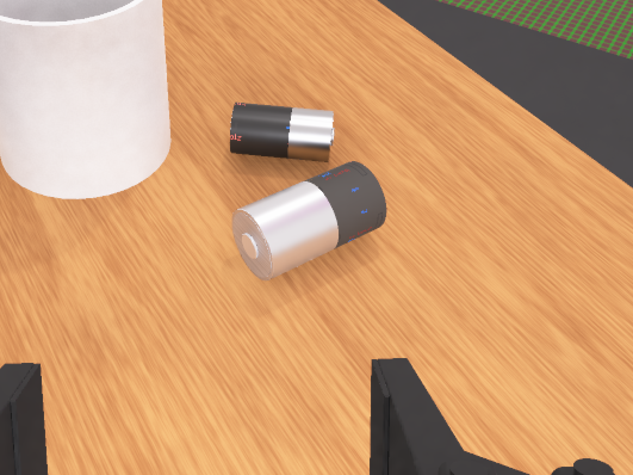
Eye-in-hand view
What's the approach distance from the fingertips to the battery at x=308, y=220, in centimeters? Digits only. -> 19.5
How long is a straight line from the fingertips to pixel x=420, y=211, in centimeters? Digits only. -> 25.8
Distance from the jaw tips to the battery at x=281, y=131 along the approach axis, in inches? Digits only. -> 10.2
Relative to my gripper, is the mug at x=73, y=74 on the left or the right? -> left
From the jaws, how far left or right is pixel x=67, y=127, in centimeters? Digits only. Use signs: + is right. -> -7.6
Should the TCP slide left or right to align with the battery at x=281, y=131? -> right
